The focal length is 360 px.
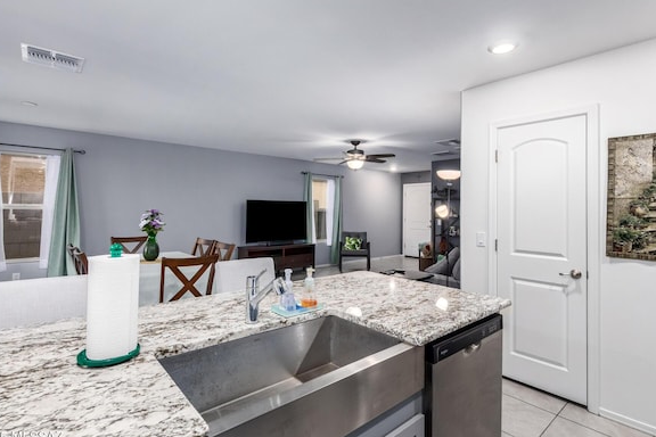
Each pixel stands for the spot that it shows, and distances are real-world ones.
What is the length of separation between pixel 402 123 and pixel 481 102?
4.73 feet

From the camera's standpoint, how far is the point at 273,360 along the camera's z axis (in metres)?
1.41

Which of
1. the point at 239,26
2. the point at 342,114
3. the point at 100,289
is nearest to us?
the point at 100,289

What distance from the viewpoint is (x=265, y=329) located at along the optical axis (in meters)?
1.33

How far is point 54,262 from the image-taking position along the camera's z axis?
4752 millimetres

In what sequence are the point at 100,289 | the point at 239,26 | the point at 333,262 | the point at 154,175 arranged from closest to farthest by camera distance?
1. the point at 100,289
2. the point at 239,26
3. the point at 154,175
4. the point at 333,262

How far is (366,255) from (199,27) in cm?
587

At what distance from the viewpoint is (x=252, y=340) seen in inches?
53.0

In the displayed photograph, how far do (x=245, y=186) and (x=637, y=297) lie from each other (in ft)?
18.8

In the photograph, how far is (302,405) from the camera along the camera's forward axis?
0.92 metres

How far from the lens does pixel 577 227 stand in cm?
243

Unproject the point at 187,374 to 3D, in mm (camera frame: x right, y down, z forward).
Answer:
(-461, 514, 1179)

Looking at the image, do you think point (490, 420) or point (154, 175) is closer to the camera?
point (490, 420)

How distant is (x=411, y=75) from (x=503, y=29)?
839 mm

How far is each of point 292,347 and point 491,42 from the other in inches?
85.8

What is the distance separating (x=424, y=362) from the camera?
1257mm

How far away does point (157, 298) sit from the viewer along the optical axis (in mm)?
3058

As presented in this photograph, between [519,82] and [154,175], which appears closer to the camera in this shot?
[519,82]

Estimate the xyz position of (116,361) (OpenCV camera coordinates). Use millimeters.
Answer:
(-576, 390, 982)

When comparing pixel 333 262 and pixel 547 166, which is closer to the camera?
pixel 547 166

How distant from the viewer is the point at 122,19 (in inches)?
81.1

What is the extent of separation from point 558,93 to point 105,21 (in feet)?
9.79

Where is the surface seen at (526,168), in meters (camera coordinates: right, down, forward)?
(1.49, -0.37, 2.66)
